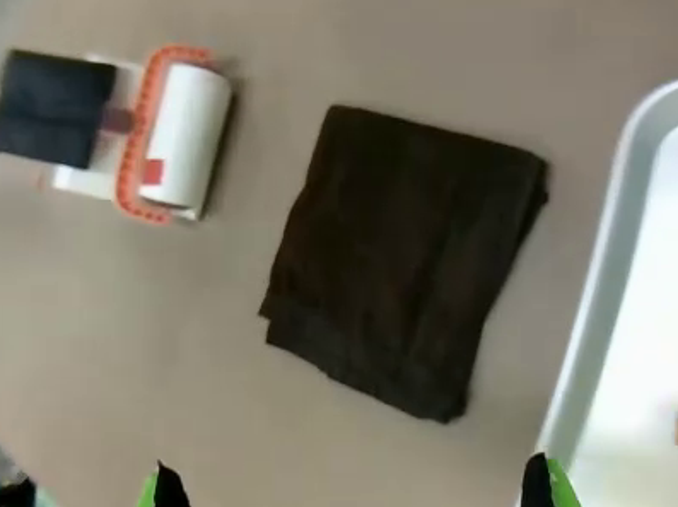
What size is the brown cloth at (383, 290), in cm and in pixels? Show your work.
Physical span ≈ 16.5 cm
Opposite edges: (347, 384), (446, 131)
Apparent span = √((446 - 347)² + (384 - 131)²) = 272 px
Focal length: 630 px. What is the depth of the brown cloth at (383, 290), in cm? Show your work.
Depth = focal length · physical span / apparent span = 630 · 16.5 / 272 = 38.2 cm
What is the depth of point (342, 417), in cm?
40.0
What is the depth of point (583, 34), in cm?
32.1
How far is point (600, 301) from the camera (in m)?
0.293
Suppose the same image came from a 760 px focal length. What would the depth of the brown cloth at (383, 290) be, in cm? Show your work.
Depth = focal length · physical span / apparent span = 760 · 16.5 / 272 = 46.1 cm
